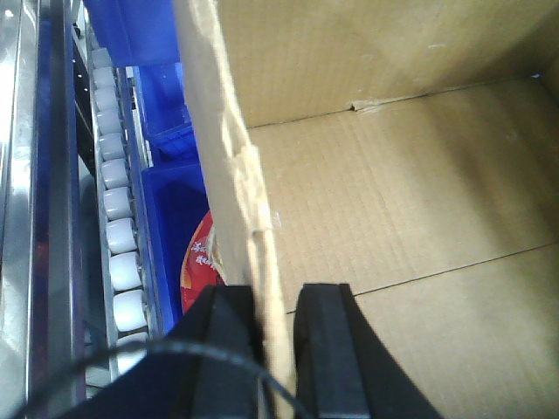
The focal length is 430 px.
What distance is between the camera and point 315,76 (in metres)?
0.316

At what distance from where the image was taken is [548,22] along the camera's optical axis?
0.318 metres

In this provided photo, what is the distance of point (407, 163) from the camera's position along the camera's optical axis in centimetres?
35.0

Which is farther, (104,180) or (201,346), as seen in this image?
(104,180)

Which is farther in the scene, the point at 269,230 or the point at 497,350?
the point at 497,350

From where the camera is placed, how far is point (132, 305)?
1.219ft

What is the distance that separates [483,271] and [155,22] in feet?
1.328

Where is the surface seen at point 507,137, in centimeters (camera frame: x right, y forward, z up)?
(19.9, 36.5, 4.4)

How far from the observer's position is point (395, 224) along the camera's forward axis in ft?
1.069

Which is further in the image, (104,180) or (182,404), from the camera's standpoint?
(104,180)

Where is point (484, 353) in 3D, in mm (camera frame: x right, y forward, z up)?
(144, 292, -110)

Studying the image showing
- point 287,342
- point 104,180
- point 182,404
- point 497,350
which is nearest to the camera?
point 182,404

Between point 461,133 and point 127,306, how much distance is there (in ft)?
1.042

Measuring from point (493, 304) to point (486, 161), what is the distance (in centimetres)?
11.7

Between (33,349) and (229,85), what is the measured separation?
30.1 cm

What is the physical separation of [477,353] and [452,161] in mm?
147

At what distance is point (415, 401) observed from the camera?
0.070 meters

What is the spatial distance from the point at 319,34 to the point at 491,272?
0.686 ft

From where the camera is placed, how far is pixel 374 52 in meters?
0.311

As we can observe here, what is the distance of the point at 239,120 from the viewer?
10.4cm

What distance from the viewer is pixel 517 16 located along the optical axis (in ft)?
0.998

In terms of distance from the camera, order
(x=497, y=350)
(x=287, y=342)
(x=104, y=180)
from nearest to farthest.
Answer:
(x=287, y=342) < (x=497, y=350) < (x=104, y=180)

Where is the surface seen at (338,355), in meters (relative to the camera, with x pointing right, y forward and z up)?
(0.013, 0.080, -0.031)
